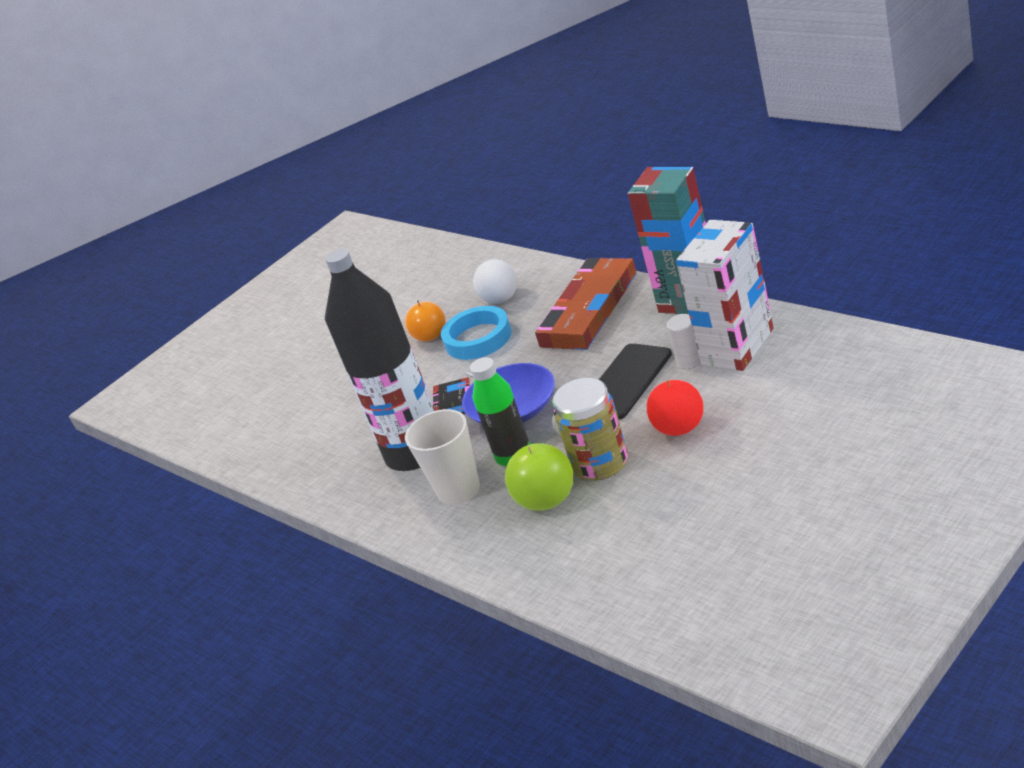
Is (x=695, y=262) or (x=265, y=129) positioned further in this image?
(x=265, y=129)

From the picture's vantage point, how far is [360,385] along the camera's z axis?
1.771 meters

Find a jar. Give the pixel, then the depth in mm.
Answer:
[590, 429], 1668 mm

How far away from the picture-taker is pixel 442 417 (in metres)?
1.757

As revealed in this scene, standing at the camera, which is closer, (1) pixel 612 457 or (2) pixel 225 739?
(1) pixel 612 457

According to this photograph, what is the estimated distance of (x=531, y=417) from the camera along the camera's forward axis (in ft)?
6.020

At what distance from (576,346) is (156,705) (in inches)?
45.43

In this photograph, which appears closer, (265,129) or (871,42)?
(871,42)

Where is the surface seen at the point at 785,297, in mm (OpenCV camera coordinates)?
(599, -189, 3065)

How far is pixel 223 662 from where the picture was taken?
2611 mm

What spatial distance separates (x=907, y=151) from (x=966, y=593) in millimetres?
2210

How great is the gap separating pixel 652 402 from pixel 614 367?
174 millimetres

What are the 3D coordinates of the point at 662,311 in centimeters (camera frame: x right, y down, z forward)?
(21.2, -10.2, 197.5)

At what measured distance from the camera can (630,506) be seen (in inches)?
65.57

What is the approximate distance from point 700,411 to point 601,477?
0.147m

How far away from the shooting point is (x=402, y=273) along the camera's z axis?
7.474 feet

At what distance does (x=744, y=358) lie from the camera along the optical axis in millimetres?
1815

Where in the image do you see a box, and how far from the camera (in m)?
[725,294], 1.750 m

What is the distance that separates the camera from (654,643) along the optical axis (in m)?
1.480
